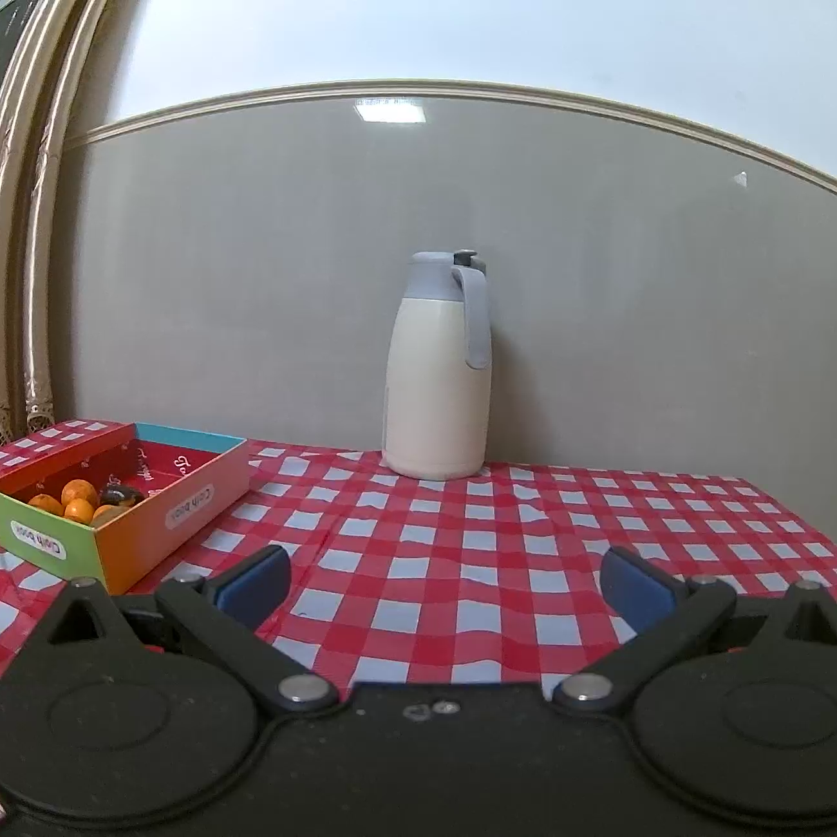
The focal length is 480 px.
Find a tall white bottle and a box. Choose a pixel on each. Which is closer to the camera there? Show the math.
Tall white bottle: pixel (439, 355), depth ~ 52.8 cm
Box: pixel (185, 495), depth ~ 35.9 cm
Comparison: 35.9 < 52.8
Closer: box
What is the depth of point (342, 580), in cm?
34.6
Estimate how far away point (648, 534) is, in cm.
45.7
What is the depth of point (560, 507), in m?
0.513
